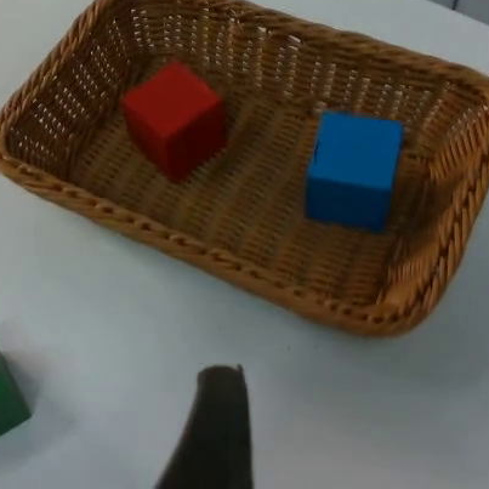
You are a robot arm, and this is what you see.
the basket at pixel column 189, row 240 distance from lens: 42 cm
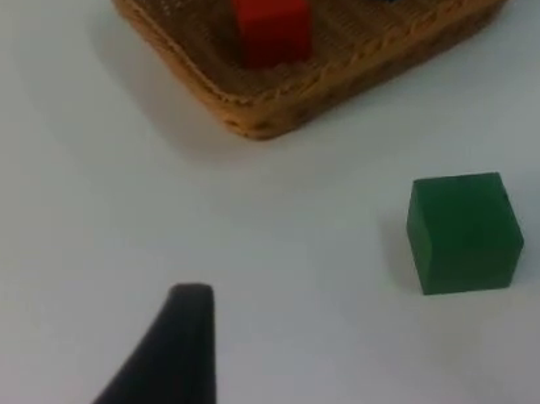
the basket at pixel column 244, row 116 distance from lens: 50 cm
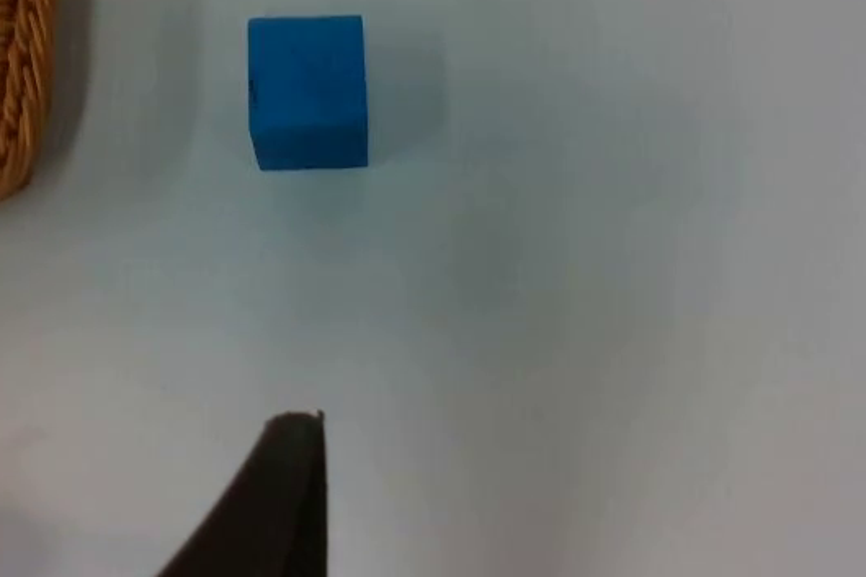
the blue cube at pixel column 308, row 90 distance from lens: 41 cm
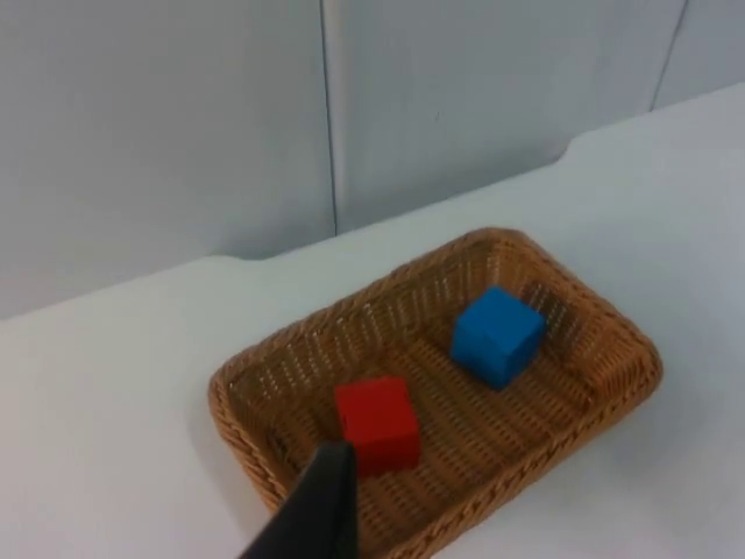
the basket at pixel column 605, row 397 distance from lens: 54 cm
